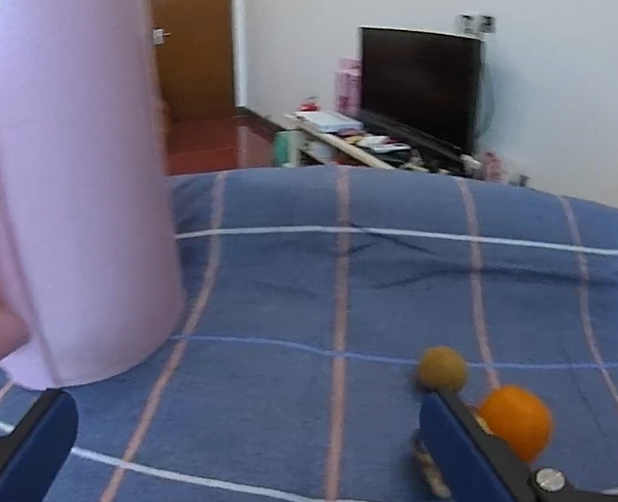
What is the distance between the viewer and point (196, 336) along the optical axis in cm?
22.8

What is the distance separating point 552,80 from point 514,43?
215mm

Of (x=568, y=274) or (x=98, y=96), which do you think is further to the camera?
(x=568, y=274)

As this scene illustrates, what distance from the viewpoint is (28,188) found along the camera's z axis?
0.450ft

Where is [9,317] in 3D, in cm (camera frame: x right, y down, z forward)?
(-13.2, 2.9, 14.8)

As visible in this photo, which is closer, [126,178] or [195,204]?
[126,178]

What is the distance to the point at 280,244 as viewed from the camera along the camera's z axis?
0.910ft

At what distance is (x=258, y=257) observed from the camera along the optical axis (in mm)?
277

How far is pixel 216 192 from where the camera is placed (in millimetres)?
294

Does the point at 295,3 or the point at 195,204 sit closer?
the point at 195,204

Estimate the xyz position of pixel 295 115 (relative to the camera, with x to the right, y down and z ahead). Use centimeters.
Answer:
(-6.1, -73.7, 217.8)

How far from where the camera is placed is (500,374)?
0.213m

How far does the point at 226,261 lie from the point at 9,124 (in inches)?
6.93

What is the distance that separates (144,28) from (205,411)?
0.617ft

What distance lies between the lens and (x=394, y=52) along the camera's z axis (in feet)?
5.485

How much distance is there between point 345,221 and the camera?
275 mm

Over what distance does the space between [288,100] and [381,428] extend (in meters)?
3.233

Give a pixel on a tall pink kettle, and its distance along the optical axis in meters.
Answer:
(22, 163), 0.131 meters
